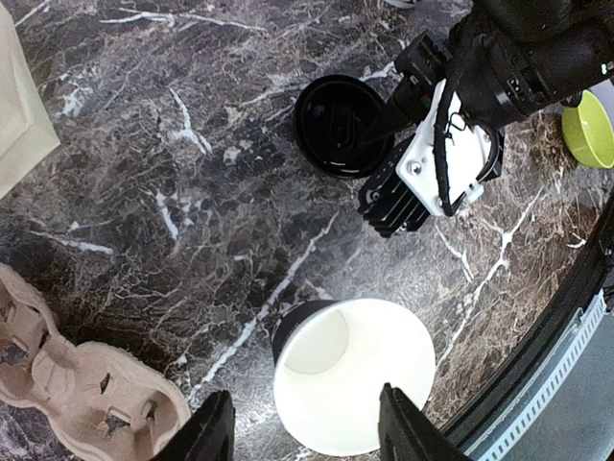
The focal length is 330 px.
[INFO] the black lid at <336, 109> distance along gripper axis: 22.5 centimeters
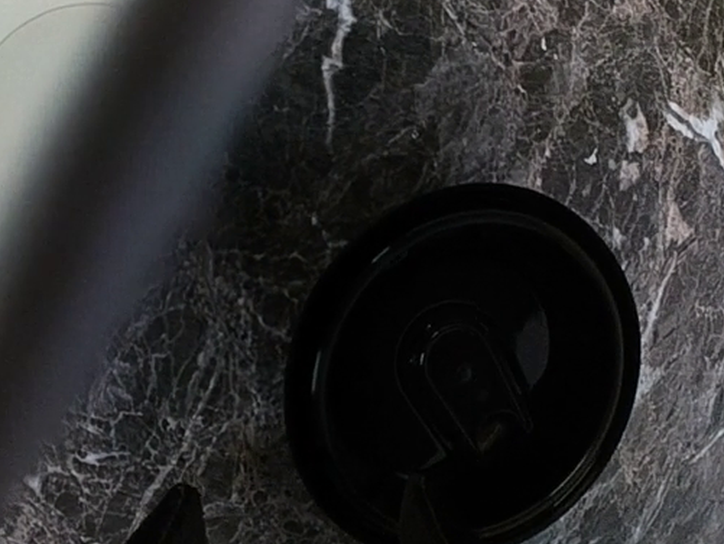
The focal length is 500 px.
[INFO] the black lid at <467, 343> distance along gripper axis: 3.4 centimeters
